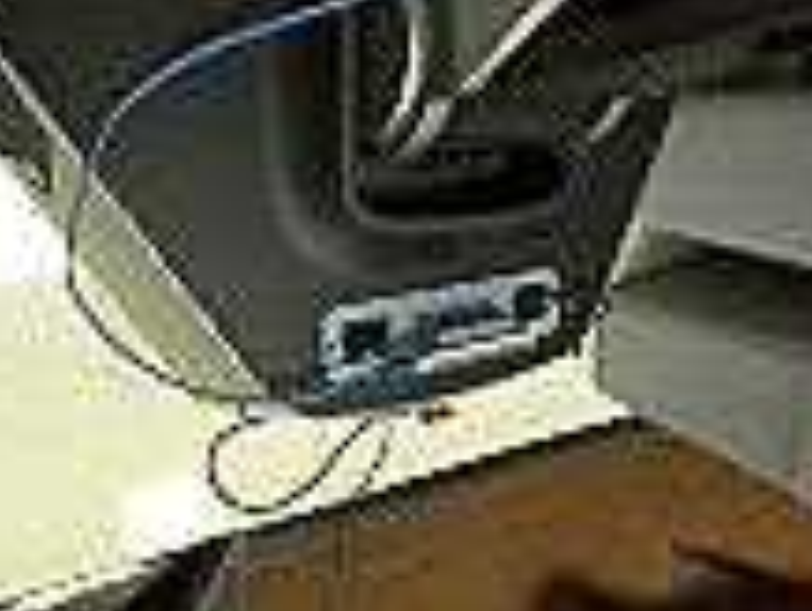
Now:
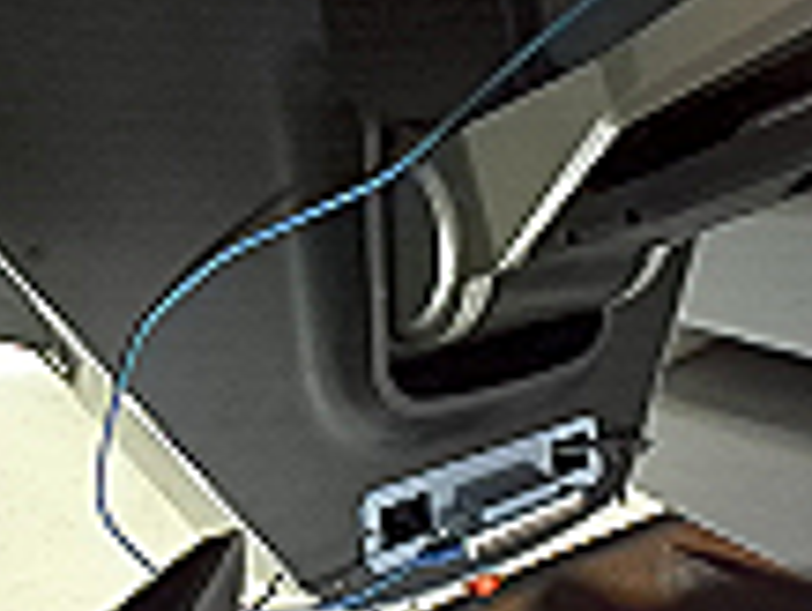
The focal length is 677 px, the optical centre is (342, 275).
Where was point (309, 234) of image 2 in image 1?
[285, 41]
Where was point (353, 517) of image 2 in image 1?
[316, 329]
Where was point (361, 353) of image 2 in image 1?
[329, 163]
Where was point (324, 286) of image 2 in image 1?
[296, 95]
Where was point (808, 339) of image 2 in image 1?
[776, 242]
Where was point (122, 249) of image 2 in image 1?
[96, 31]
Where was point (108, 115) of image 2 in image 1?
out of view
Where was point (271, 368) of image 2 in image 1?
[241, 171]
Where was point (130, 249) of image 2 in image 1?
[104, 32]
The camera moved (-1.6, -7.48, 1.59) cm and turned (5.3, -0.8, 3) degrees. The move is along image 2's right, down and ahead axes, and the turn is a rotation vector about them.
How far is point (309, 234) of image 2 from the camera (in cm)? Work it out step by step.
Same point in image 1: (285, 41)
Lens distortion: small
Corrected for the turn = (285, 41) rotated by (-5.3, 0.8, -3) degrees = (286, 112)
Parallax in y = 112 − 234 = -122 px
Pixels from centre = 112 − 275 = -163 px
Depth = (focal length × move down − pixels from centre × move ahead) ÷ parallax = (677 × (-7.48) − (-163) × 1.59) ÷ (-122) = (-5063.96 − (-259.17)) ÷ (-122) = -4804.79 ÷ (-122) = 39.4 cm
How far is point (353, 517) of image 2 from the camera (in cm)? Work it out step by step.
Same point in image 1: (316, 329)
Lens distortion: small
Corrected for the turn = (316, 329) rotated by (-5.3, 0.8, -3) degrees = (330, 394)
Parallax in y = 394 − 517 = -123 px
Pixels from centre = 394 − 275 = 119 px
Depth = (focal length × move down − pixels from centre × move ahead) ÷ parallax = (677 × (-7.48) − 119 × 1.59) ÷ (-123) = (-5063.96 − 189.21) ÷ (-123) = -5253.17 ÷ (-123) = 42.7 cm
